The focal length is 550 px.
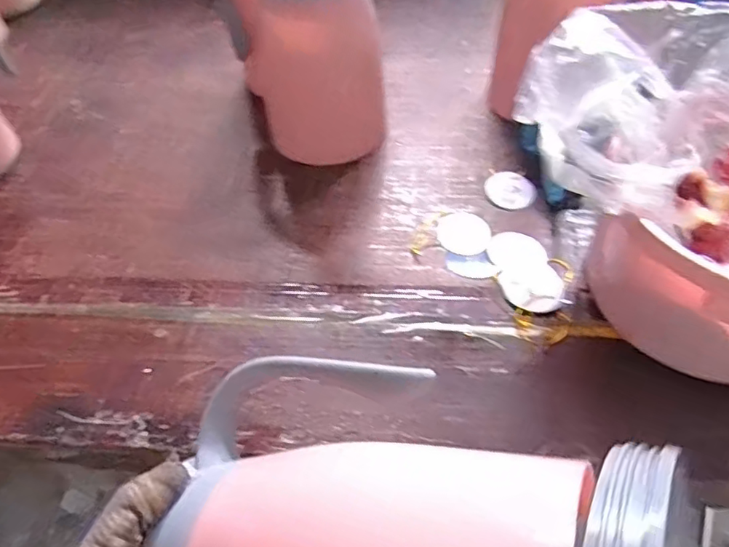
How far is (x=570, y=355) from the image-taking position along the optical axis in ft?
1.531

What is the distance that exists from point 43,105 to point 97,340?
1.432ft

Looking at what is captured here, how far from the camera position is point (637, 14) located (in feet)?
1.440

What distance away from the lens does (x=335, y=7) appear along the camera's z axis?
1.777ft

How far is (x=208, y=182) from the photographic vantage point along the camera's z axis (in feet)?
2.060

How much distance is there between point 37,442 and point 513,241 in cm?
45.6

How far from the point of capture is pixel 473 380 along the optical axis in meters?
0.456

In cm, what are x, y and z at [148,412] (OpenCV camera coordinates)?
(-17.8, 11.4, 45.3)

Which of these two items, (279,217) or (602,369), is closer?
(602,369)

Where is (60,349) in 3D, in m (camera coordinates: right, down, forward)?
(-0.280, 0.070, 0.506)

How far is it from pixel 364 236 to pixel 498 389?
0.206m

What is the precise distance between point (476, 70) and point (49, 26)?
0.689 m

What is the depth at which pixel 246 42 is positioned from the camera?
2.067ft

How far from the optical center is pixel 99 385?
1.545 ft

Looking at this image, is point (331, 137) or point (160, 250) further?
point (331, 137)

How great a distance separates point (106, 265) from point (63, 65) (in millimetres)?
430

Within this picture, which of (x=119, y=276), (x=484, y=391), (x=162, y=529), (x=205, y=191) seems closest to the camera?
(x=162, y=529)

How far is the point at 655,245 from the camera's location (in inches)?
14.97

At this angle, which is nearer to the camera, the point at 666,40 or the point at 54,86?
the point at 666,40

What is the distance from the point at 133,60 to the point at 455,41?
479mm

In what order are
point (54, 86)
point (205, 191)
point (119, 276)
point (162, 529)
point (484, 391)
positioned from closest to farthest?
point (162, 529)
point (484, 391)
point (119, 276)
point (205, 191)
point (54, 86)

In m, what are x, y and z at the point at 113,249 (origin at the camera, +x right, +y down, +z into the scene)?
(-0.263, -0.026, 0.578)

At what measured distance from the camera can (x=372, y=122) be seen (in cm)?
64.2
